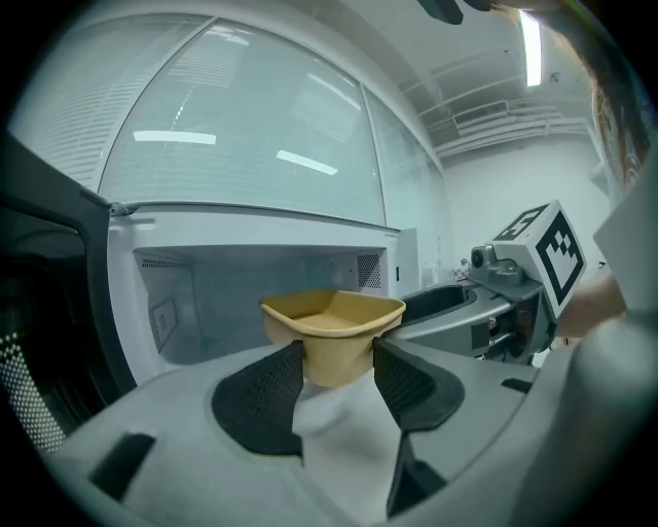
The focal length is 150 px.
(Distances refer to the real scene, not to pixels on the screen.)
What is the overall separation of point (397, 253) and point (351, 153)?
2.129 feet

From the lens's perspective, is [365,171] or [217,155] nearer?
[217,155]

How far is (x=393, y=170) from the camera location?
0.902 meters

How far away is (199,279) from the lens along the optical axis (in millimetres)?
271

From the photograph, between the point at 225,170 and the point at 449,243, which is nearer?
the point at 225,170

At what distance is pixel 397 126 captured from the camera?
1082 mm

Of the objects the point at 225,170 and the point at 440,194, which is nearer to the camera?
the point at 225,170

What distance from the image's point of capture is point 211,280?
0.290 metres

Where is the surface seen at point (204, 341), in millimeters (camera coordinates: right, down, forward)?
(-286, 168, 261)

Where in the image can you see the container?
(334, 327)

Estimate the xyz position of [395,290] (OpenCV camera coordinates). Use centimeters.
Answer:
(10.0, 4.3, 24.6)

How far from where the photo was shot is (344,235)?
0.576 ft

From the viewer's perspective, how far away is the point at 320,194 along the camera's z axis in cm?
53.7

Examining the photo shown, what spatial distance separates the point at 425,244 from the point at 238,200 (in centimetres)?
45.4

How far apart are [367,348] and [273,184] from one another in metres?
0.493

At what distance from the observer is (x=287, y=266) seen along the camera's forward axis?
1.334 ft

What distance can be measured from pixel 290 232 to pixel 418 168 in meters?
1.725

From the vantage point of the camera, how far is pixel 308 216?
0.475 feet
